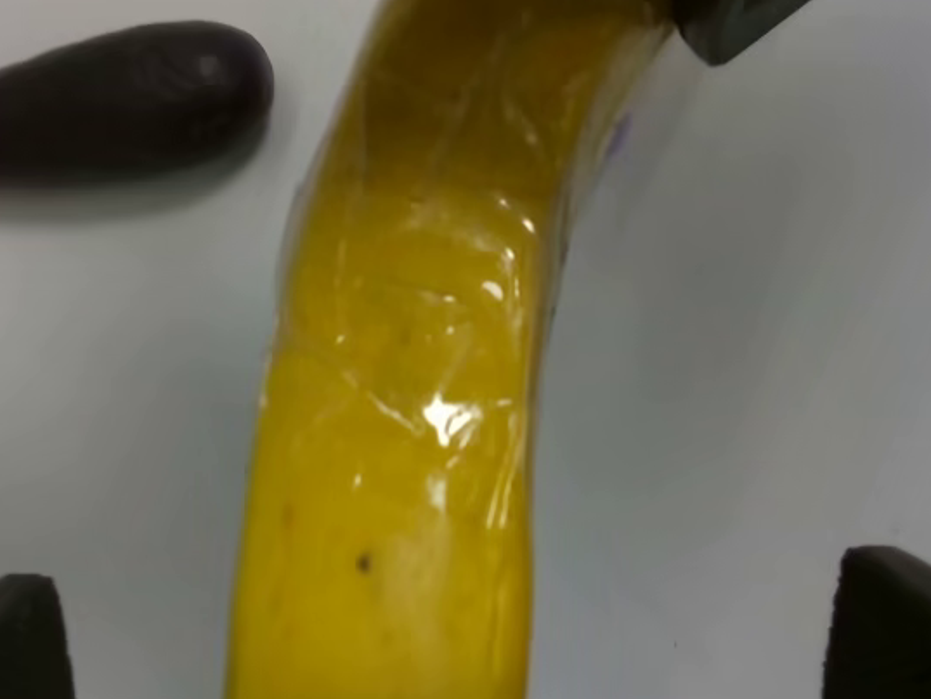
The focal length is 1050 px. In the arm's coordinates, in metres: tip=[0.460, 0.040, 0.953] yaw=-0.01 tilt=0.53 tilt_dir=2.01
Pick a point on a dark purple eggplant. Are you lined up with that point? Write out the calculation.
Dark purple eggplant: pixel (84, 104)
Going straight down, the gripper lands at: (601, 518)
Offset right in the picture ≈ -0.138 m
Offset up in the picture ≈ 0.126 m
Picture right, in the arm's axes = (cos(yaw), sin(yaw)) = (cos(-0.01), sin(-0.01)) = (1.000, -0.010)
Picture up, in the arm's axes = (-sin(yaw), cos(yaw)) = (0.010, 1.000)
Move = offset right × picture right + offset up × picture up = -0.138 × (1.000, -0.010) + 0.126 × (0.010, 1.000) = (-0.137, 0.127) m
Target = tip + move = (0.460, 0.040) + (-0.137, 0.127) = (0.323, 0.167) m
Distance to move = √((-0.137)² + 0.127²) = 0.187 m
Lined up (within 0.02 m)? 0.187 ≥ 0.02, so no
